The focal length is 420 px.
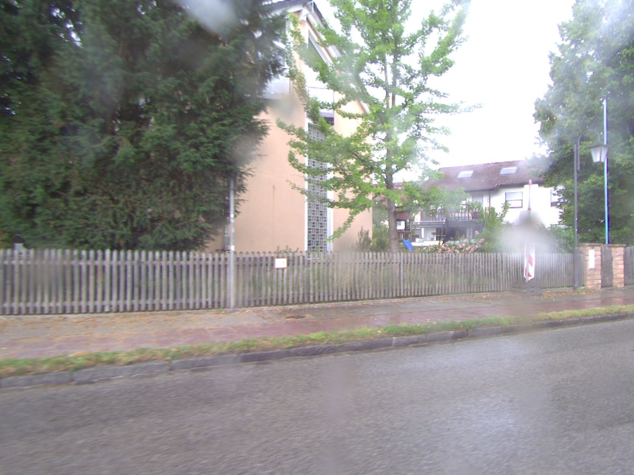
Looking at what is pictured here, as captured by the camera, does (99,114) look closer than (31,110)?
No

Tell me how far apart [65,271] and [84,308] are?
135 centimetres

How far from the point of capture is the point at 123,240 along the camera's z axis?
782 cm

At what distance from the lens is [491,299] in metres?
9.56

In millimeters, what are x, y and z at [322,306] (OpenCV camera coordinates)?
(109, 1345, 8369)

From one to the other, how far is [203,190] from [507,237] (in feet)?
33.1

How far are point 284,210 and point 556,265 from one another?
9.61 metres

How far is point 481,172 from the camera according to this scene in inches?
1507

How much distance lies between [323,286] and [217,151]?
383 centimetres

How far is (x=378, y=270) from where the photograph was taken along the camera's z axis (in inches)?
358

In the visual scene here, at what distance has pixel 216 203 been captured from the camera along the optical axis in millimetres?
8337

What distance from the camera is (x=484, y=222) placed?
14.5 metres

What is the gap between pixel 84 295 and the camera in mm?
7096

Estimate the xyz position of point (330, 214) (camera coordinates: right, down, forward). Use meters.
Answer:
(0.63, -0.96, 18.41)

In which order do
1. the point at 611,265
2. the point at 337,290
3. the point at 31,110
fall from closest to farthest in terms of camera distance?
the point at 31,110
the point at 337,290
the point at 611,265

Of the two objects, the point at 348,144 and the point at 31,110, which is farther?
the point at 348,144

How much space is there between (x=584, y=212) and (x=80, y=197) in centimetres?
1816

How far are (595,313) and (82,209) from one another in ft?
31.5

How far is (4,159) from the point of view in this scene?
6.72m

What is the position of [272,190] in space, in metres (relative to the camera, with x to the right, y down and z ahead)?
(-1.64, -1.71, 15.74)

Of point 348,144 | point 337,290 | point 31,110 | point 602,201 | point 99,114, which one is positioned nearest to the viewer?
point 31,110

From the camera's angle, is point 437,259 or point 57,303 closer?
point 57,303

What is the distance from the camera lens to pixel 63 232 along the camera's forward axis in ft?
22.9
